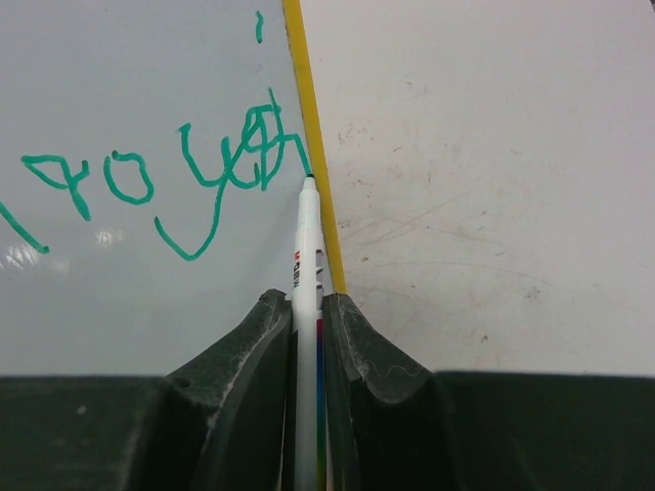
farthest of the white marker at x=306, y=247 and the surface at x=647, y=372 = the surface at x=647, y=372
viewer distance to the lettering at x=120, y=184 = 152 millimetres
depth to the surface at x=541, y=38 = 468 millimetres
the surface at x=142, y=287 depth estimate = 172 millimetres
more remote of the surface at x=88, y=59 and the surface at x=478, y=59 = the surface at x=478, y=59
